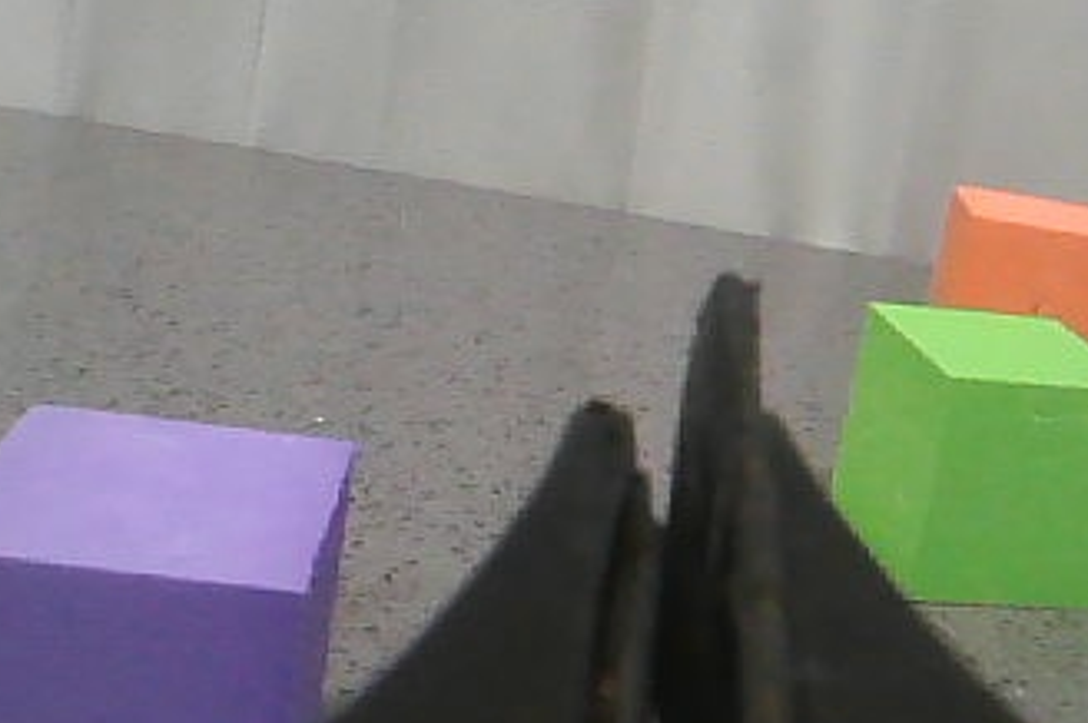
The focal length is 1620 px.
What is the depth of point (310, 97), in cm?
78.4
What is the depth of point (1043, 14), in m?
0.774
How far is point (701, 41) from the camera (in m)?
0.781
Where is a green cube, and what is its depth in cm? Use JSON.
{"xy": [996, 429], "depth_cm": 41.7}
